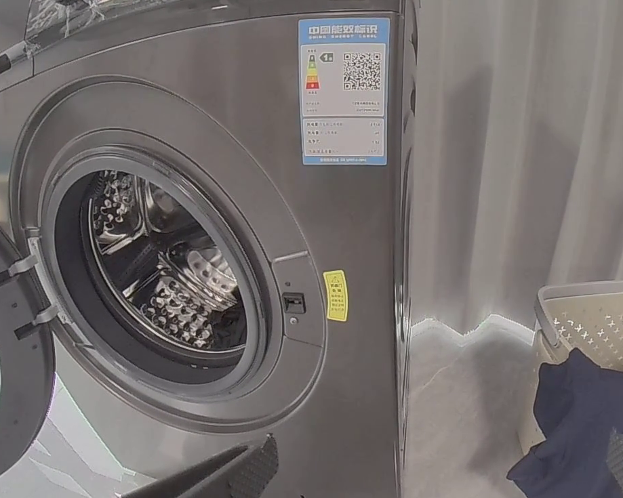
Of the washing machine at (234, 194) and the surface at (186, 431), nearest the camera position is the washing machine at (234, 194).
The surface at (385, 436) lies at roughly forty centimetres from the camera.
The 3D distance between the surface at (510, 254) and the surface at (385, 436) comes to seventy centimetres.
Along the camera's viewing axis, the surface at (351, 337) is thirty-five centimetres out.
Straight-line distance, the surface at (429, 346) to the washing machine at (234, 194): seventy-eight centimetres.
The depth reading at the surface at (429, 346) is ninety-three centimetres.
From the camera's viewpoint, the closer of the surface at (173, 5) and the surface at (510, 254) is the surface at (173, 5).
